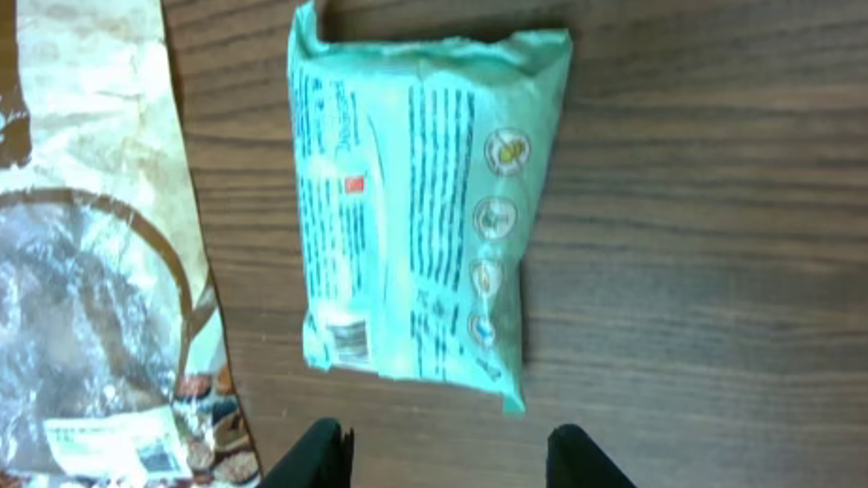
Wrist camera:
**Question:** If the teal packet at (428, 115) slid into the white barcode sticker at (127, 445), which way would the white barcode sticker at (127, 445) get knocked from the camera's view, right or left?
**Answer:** left

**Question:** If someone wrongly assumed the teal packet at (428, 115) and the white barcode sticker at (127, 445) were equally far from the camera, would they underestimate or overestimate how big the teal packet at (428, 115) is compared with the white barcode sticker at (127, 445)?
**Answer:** overestimate

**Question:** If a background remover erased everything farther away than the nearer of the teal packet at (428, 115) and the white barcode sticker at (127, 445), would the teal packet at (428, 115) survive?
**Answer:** yes

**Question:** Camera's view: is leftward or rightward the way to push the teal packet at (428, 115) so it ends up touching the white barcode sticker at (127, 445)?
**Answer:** leftward

